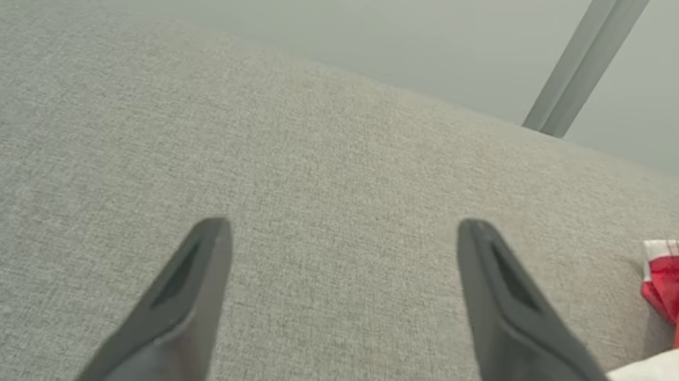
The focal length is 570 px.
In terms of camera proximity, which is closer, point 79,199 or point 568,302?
point 79,199

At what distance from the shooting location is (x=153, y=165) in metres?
0.270

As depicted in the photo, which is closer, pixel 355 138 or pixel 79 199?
pixel 79 199

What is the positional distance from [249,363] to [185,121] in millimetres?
158

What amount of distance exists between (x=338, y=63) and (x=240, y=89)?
1.421ft

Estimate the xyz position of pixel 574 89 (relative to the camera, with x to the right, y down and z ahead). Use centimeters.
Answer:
(32.6, -14.0, 79.4)

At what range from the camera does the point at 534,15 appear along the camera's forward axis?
2.419ft

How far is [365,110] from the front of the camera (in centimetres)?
39.3

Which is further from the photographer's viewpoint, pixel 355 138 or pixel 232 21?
pixel 232 21

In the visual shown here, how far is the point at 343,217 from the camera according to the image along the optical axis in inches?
11.05

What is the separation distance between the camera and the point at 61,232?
22.1cm

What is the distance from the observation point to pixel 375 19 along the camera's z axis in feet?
2.438

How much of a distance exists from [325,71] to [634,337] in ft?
0.926

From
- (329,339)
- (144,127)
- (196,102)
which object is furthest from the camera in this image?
(196,102)

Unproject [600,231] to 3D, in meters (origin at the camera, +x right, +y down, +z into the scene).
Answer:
(0.160, 0.025, 0.349)

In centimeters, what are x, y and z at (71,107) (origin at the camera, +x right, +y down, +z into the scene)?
(-14.0, -4.4, 29.2)

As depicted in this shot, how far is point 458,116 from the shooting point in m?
0.452

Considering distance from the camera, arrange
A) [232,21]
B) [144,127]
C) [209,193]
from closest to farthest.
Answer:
1. [209,193]
2. [144,127]
3. [232,21]

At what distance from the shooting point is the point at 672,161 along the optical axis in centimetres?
85.1

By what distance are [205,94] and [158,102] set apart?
33 mm

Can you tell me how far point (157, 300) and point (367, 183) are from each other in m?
0.233

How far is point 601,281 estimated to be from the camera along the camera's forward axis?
0.302 metres
